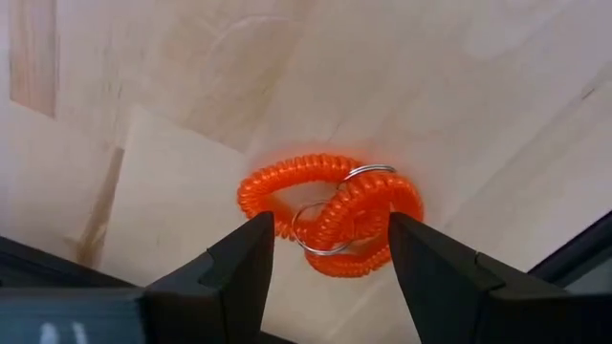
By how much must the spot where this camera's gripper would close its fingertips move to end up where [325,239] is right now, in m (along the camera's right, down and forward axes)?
(-0.003, 0.008, 0.023)

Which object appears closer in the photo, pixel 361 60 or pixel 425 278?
pixel 425 278

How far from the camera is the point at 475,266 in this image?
0.069 m

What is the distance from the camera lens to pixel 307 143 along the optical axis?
4.88 inches

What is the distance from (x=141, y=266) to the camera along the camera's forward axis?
0.548 ft

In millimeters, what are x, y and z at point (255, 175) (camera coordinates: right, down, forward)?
(-22, 0, 127)

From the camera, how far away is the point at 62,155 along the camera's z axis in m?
0.133

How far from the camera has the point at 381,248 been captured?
139 mm

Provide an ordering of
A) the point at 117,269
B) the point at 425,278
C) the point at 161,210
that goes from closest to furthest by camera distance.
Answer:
1. the point at 425,278
2. the point at 161,210
3. the point at 117,269

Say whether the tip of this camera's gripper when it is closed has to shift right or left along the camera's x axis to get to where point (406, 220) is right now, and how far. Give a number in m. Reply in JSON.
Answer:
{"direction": "right", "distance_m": 0.022}

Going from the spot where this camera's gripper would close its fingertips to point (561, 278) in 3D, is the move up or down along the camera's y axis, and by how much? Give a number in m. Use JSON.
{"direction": "down", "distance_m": 0.032}

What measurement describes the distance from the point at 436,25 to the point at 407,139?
41 millimetres

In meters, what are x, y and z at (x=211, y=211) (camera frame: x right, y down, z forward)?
(-0.045, 0.017, 0.145)

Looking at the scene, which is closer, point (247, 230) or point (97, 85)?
point (247, 230)

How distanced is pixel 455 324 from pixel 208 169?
4.15 inches

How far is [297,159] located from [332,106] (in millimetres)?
25

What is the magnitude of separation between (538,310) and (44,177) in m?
0.182

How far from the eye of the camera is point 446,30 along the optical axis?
10.0 centimetres

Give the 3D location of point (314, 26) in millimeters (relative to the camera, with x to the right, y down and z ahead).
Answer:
(2, -49, 101)

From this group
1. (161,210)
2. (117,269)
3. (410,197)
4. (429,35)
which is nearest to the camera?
(429,35)

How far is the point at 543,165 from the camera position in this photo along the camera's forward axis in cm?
12.4

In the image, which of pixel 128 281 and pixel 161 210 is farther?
pixel 128 281

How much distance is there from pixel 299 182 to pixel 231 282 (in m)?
0.069

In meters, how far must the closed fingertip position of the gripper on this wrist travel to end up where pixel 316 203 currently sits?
0.029

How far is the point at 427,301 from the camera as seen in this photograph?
0.079m

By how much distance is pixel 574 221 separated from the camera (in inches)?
5.36

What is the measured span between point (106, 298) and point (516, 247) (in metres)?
0.167
